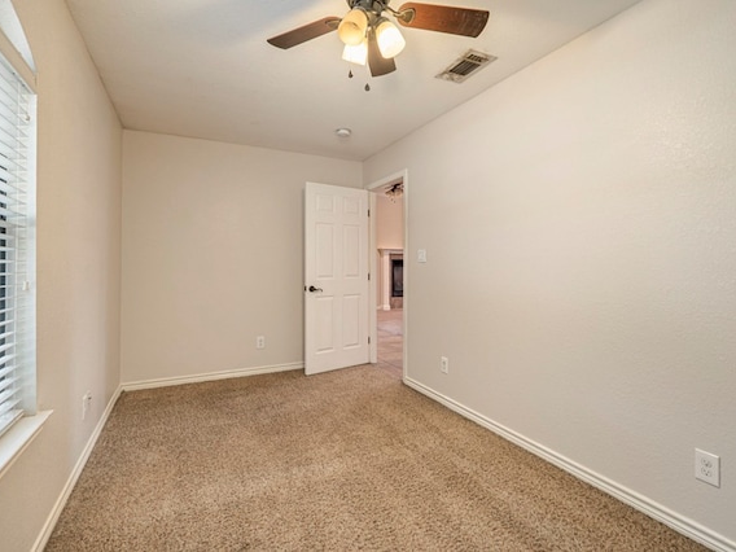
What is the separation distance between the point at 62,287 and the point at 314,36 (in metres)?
1.62

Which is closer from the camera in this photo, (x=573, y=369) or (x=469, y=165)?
(x=573, y=369)

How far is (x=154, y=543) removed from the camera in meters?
1.42

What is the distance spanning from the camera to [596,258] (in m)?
1.84

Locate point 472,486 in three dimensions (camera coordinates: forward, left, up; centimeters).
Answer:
(181, -54, -109)

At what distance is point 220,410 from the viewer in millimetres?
2750

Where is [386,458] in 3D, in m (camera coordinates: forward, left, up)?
(2.07, -0.11, -1.08)

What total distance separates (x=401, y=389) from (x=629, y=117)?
8.38 ft

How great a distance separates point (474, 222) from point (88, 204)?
2.51 m

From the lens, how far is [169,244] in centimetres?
329

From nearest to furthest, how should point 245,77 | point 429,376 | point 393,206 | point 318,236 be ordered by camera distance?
point 245,77, point 429,376, point 318,236, point 393,206

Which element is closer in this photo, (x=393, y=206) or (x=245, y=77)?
(x=245, y=77)

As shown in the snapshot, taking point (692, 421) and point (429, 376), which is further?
point (429, 376)

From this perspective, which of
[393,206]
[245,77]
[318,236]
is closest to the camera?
[245,77]

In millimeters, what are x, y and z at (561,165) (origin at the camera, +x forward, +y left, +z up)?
(2009, -1106, 633)

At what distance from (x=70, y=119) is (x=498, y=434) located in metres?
3.06

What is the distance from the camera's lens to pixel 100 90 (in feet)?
7.65

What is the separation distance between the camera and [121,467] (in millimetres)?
1946

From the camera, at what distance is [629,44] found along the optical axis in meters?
1.70

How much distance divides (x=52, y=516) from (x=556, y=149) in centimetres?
305

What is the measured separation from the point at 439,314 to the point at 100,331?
251 cm

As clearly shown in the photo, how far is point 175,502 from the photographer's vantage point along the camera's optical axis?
1.67m

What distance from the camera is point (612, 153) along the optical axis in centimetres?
177
